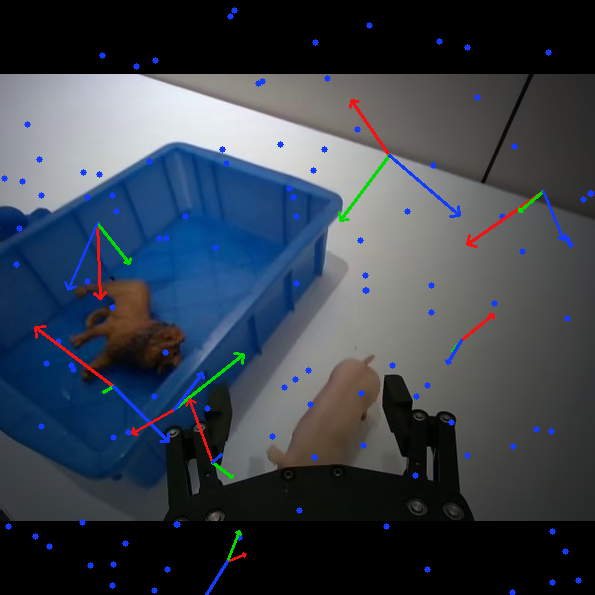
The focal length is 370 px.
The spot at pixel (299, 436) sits 19 centimetres from the camera.
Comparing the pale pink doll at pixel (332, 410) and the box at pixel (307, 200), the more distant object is the box.
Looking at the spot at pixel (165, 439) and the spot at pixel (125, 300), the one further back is the spot at pixel (125, 300).
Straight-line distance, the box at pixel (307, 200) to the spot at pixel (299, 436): 18 centimetres.
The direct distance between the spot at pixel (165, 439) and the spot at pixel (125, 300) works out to 15 centimetres.
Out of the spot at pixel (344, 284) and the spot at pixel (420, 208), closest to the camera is the spot at pixel (344, 284).
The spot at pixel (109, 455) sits 16 centimetres from the camera.
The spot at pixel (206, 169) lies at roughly 33 centimetres from the camera.
